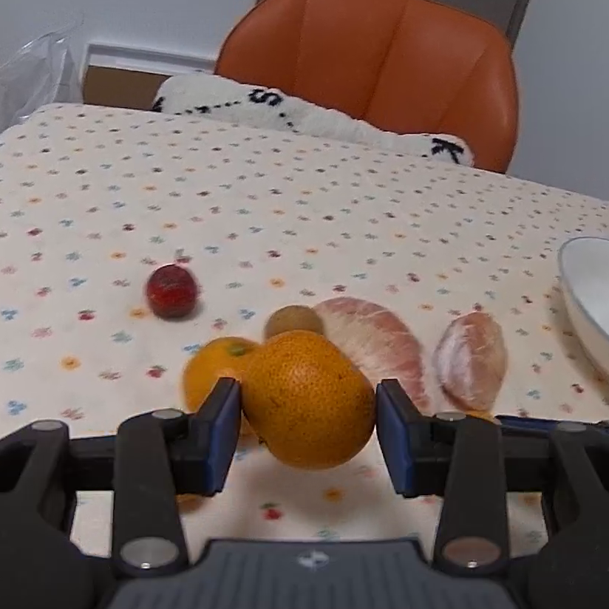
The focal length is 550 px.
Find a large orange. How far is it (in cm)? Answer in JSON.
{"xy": [307, 402], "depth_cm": 14.3}
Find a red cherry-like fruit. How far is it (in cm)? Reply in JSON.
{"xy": [171, 289], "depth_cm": 25.1}
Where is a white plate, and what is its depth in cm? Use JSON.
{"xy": [606, 279], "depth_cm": 38.1}
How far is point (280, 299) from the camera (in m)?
0.293
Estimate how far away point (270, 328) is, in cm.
24.7
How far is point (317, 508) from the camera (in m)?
0.188
